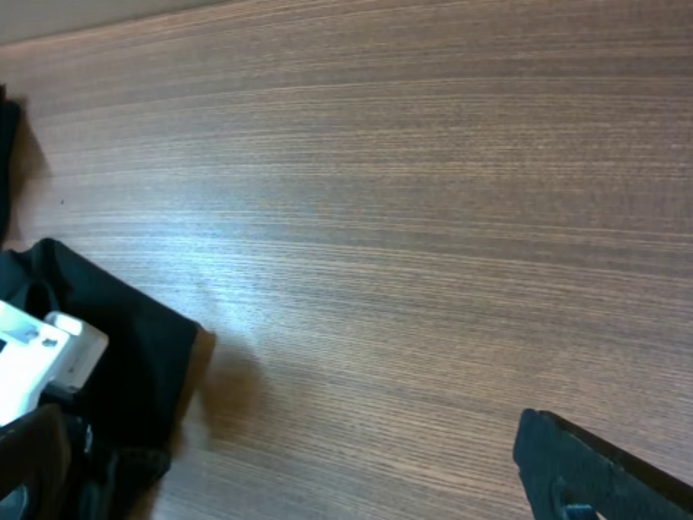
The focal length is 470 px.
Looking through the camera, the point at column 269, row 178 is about 0.38 m away.
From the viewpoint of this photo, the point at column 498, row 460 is 0.29 m away.
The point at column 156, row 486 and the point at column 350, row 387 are 0.18 m apart.
